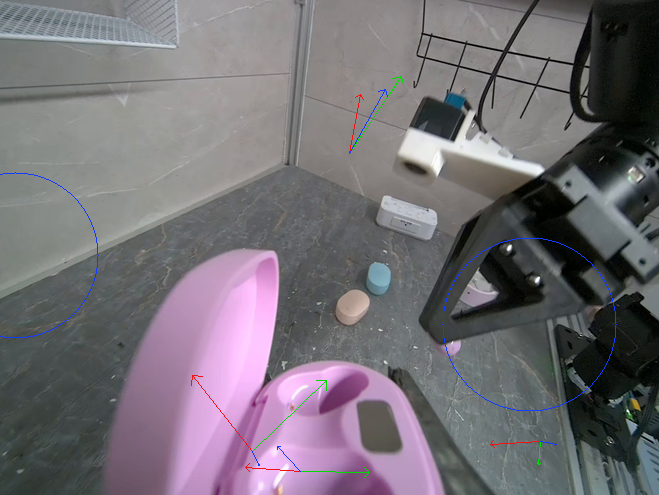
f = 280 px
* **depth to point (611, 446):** 35.3 cm
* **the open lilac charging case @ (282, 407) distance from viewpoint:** 7.1 cm
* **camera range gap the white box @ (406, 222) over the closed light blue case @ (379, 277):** 15.4 cm
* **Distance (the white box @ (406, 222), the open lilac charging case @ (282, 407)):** 61.3 cm
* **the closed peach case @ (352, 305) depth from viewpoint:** 43.1 cm
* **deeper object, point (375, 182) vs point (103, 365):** Point (375, 182)
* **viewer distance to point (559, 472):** 32.8 cm
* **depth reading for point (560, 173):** 13.1 cm
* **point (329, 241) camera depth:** 58.7 cm
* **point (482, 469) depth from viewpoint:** 31.7 cm
